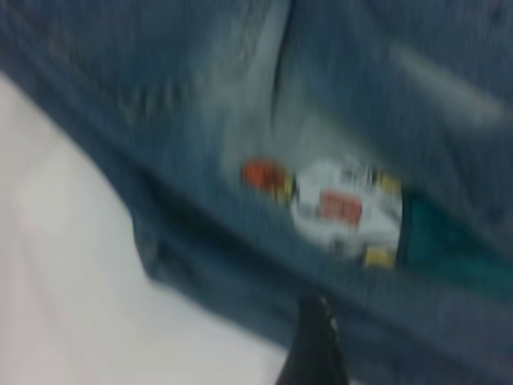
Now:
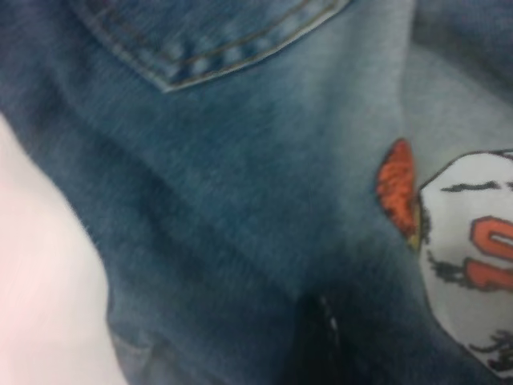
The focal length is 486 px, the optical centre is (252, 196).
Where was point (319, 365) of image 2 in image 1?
on the gripper
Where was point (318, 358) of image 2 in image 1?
on the gripper
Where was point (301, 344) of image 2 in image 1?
on the gripper
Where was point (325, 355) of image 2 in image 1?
on the gripper
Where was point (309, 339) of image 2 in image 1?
on the gripper
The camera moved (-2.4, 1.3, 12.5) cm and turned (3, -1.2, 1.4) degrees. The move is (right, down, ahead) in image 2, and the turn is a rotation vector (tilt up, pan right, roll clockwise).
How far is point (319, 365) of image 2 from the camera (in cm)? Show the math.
Same point in image 1: it moves with the camera, so can't triangulate
Estimated depth ≈ 9.1 cm
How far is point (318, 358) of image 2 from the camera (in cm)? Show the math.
Same point in image 1: it moves with the camera, so can't triangulate
Estimated depth ≈ 9.3 cm
